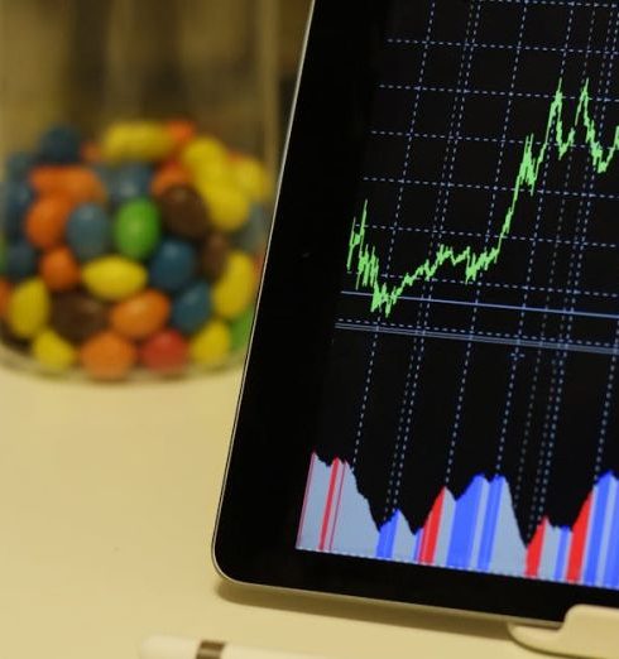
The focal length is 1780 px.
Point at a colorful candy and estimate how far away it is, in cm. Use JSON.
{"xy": [114, 278], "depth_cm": 50.3}
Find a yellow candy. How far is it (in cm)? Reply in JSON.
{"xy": [137, 142], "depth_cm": 51.3}
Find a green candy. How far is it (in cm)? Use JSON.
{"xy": [137, 229], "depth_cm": 50.4}
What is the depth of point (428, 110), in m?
0.412
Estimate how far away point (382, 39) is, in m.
0.415
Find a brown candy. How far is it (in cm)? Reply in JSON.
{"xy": [78, 316], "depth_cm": 50.6}
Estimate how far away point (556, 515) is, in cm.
39.3
